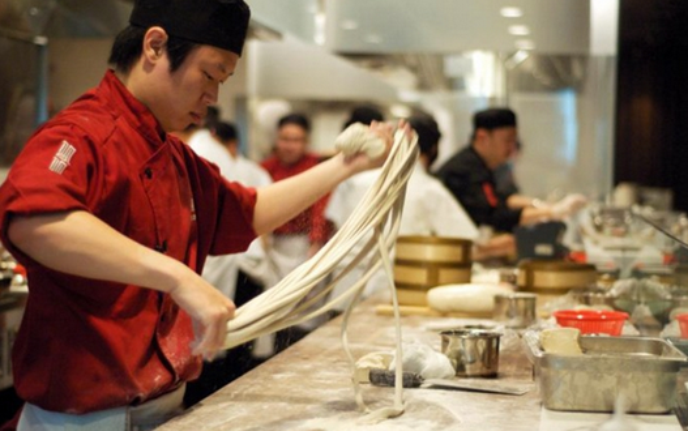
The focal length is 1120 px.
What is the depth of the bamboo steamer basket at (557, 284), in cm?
364.8
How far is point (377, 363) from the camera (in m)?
2.264
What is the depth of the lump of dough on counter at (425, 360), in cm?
222.1
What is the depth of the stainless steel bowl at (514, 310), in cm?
298.6
